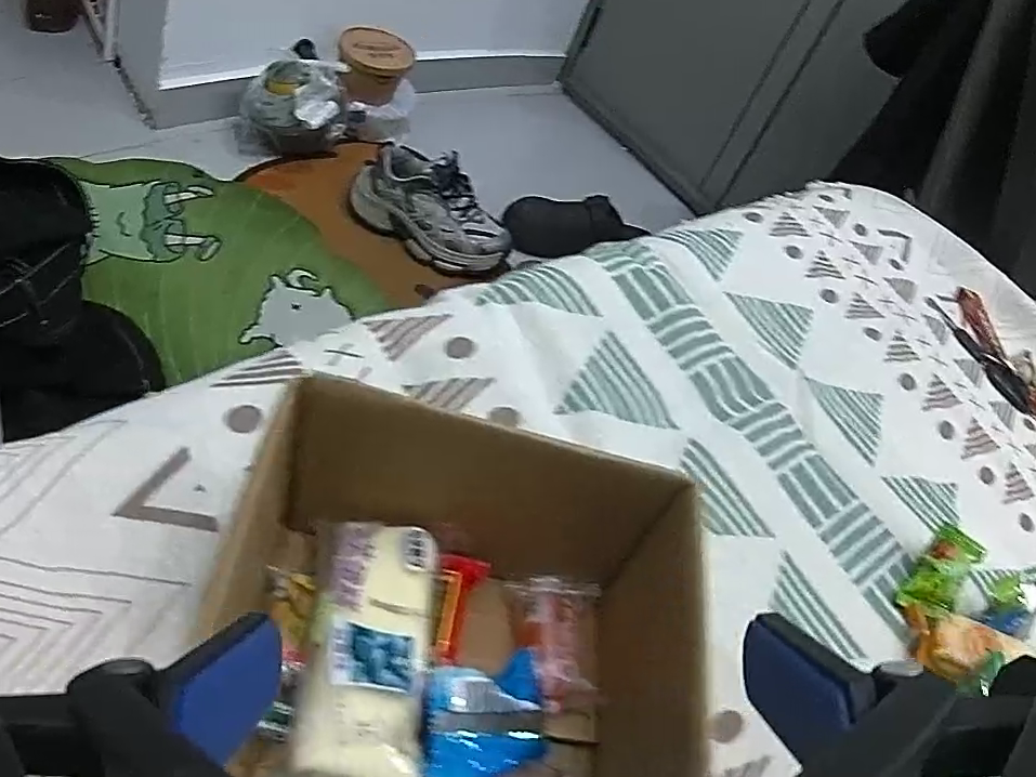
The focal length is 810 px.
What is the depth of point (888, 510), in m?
0.47
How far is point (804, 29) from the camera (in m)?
1.25
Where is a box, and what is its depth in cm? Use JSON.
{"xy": [527, 503], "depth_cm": 31.0}
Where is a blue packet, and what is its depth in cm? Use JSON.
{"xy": [485, 723], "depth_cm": 26.4}
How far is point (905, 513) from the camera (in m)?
0.47
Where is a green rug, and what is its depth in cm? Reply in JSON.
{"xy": [214, 268], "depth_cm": 103.6}
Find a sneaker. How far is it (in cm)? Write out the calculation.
Position in the image: (407, 196)
Opposite edges: (409, 252), (461, 171)
Apparent size = √((461 − 409)² + (252 − 171)²) = 96 px
Actual size ≈ 14.3 cm
Distance from the camera = focal length × actual size / apparent size = 810 × 14.3 / 96 = 120.7 cm
